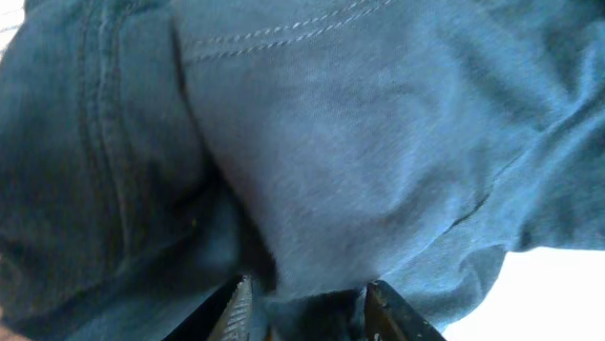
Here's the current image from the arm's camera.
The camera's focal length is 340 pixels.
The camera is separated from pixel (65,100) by 84 millimeters.
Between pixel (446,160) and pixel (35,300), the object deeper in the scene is pixel (446,160).
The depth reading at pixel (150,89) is 90 millimeters.
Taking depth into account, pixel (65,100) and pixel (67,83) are 4 millimeters apart.
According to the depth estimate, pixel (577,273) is 181 millimeters from the camera.
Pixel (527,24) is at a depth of 118 millimeters.
